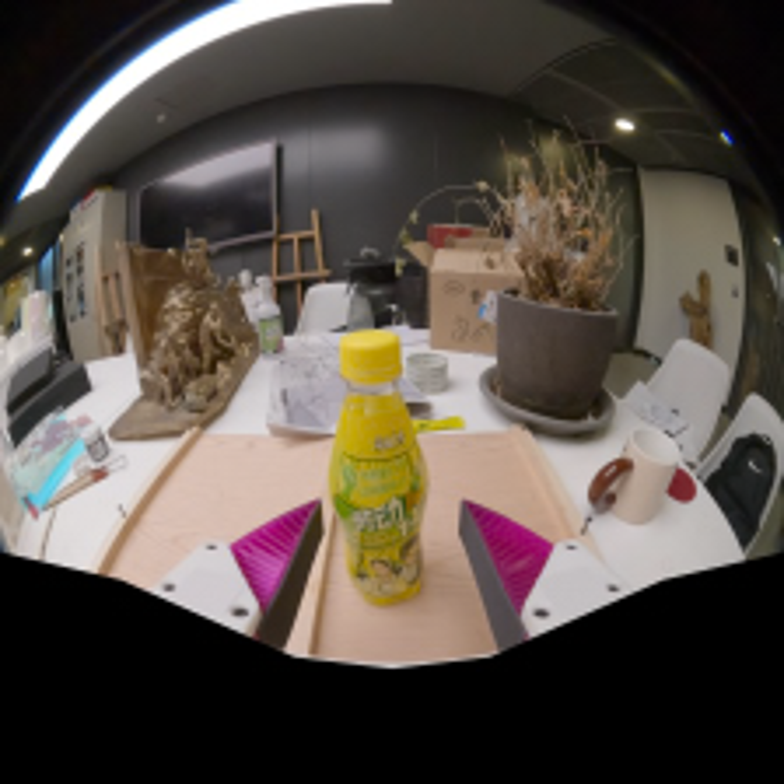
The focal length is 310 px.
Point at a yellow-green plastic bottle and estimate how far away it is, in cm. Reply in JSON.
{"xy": [376, 470], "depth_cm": 15.8}
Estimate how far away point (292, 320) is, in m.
2.44
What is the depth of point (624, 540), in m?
0.24
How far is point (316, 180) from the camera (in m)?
1.96
